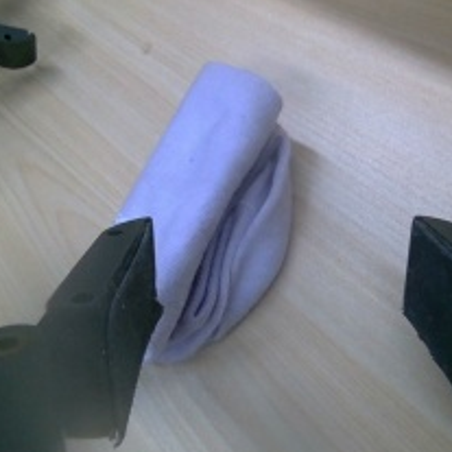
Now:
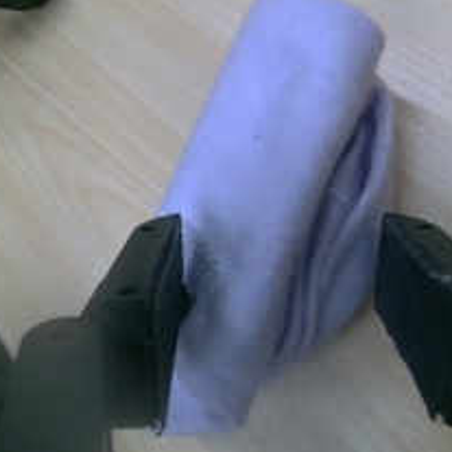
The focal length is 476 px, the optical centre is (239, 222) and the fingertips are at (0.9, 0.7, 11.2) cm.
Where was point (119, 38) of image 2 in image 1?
[100, 98]
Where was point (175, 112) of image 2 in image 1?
[139, 154]
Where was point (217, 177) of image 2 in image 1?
[160, 188]
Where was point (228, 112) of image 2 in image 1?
[174, 144]
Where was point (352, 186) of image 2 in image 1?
[258, 199]
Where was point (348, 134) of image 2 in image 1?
[253, 158]
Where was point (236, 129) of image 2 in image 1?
[179, 155]
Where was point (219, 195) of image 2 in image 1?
[162, 202]
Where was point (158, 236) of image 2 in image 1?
[124, 241]
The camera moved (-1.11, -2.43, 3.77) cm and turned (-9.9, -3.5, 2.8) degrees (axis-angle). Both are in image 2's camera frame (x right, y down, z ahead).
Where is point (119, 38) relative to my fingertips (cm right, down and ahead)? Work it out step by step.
Same point in image 1: (100, 98)
Lens distortion: small
Corrected for the turn = (100, 98) rotated by (9.9, 3.5, -2.8) degrees = (115, 15)
Shift in y = 15 - 38 = -23 px
Pixels from centre = 15 - 222 = -207 px
Depth = (focal length * move down - pixels from centre * move ahead) / shift = (476 * (-2.43) - (-207) * 3.77) / (-23) = (-1156.68 - (-780.39)) / (-23) = -376.29 / (-23) = 16.4 cm
Right of the camera = (x - centre x) * depth / focal length = (119 - 239) * 16.4 / 476 = -4.1 cm
Down from the camera = (y - centre y) * depth / focal length = (38 - 222) * 16.4 / 476 = -6.3 cm
Offset = (right, down, depth) - fingertips = (-4.1, -6.3, 16.4) - (0.9, 0.7, 11.2) = (-5.0, -7.0, 5.2) cm
Between the fingers? no
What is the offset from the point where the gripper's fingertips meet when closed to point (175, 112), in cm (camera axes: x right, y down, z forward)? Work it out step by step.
Same point in image 1: (139, 154)
Lens distortion: small
Corrected for the turn = (139, 154) rotated by (9.9, 3.5, -2.8) degrees = (160, 73)
Shift in y = 73 - 112 = -39 px
Pixels from centre = 73 - 222 = -149 px
Depth = (focal length * move down - pixels from centre * move ahead) / shift = (476 * (-2.43) - (-149) * 3.77) / (-39) = (-1156.68 - (-561.73)) / (-39) = -594.95 / (-39) = 15.3 cm
Right of the camera = (x - centre x) * depth / focal length = (175 - 239) * 15.3 / 476 = -2.1 cm
Down from the camera = (y - centre y) * depth / focal length = (112 - 222) * 15.3 / 476 = -3.5 cm
Offset = (right, down, depth) - fingertips = (-2.1, -3.5, 15.3) - (0.9, 0.7, 11.2) = (-3.0, -4.2, 4.1) cm
Between the fingers? no
